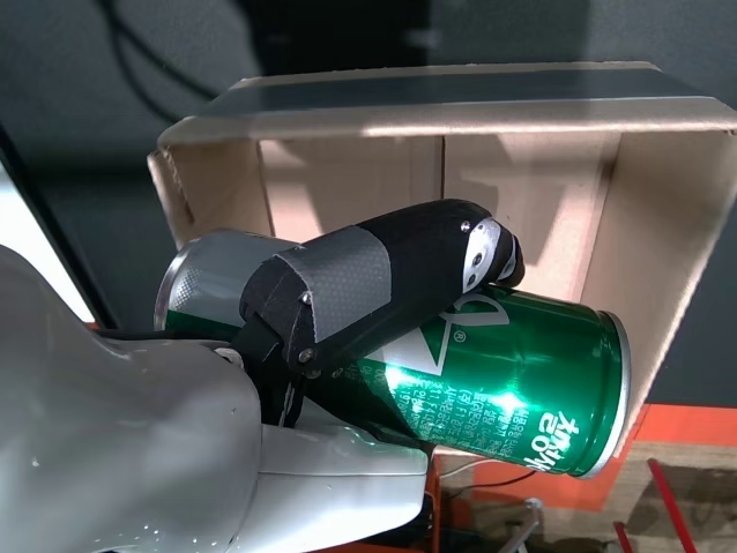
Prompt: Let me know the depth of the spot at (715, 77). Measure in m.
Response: 0.219m

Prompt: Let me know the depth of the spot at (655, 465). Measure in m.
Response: 1.439m

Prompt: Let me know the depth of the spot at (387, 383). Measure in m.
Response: 0.125m

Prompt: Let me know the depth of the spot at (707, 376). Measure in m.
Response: 0.337m

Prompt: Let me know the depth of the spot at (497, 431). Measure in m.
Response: 0.122m

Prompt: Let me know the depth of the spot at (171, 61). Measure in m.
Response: 0.251m

